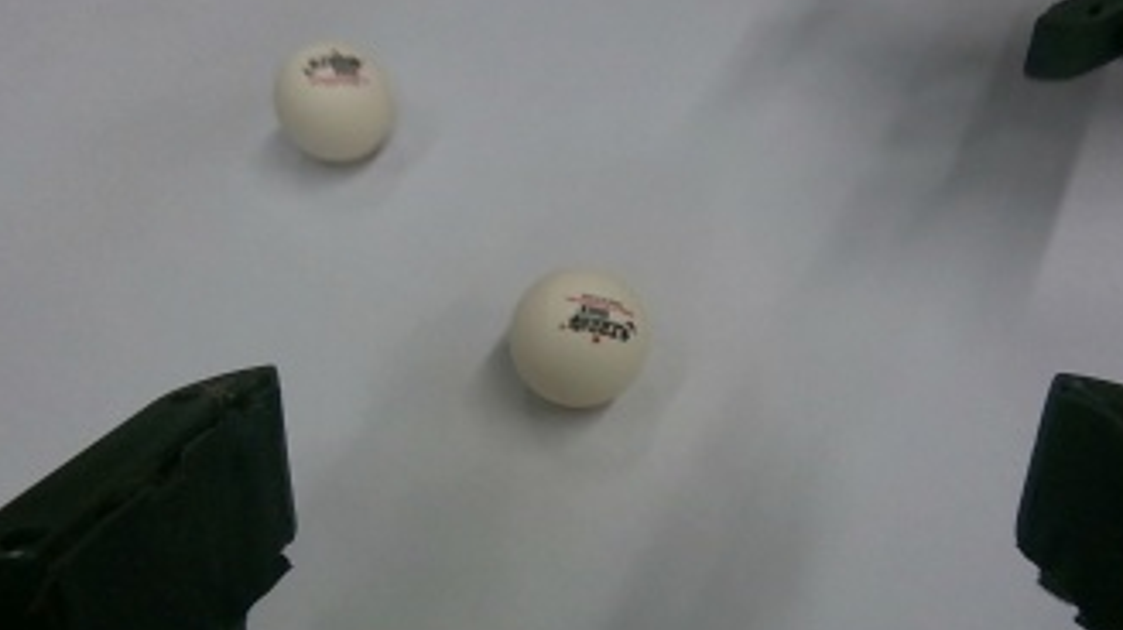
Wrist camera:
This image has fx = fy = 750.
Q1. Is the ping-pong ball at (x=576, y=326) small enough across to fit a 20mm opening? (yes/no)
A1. No

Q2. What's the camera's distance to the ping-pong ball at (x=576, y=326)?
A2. 198mm

